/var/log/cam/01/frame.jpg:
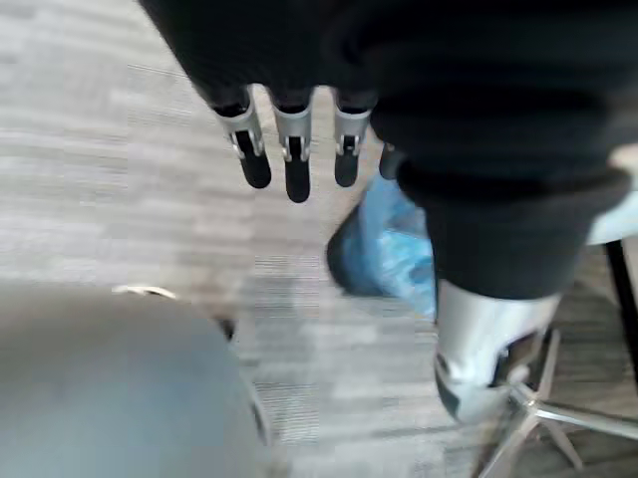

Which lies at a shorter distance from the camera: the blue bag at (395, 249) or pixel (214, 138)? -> the blue bag at (395, 249)
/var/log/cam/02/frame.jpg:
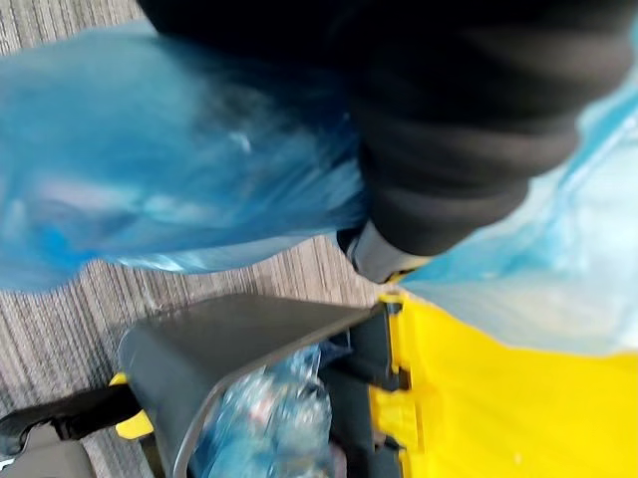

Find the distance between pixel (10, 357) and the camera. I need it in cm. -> 43.1 cm
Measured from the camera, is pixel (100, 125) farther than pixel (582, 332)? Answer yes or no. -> no
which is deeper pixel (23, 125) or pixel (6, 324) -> pixel (6, 324)
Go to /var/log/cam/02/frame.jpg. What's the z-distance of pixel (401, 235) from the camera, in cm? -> 7.9 cm
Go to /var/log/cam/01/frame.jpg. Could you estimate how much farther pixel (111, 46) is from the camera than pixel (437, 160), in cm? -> 58.5 cm
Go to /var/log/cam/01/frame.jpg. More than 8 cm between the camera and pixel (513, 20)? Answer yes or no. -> no
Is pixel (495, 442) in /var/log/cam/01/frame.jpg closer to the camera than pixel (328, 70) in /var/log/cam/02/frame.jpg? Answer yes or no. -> no
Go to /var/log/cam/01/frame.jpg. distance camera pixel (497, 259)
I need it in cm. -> 5.8 cm
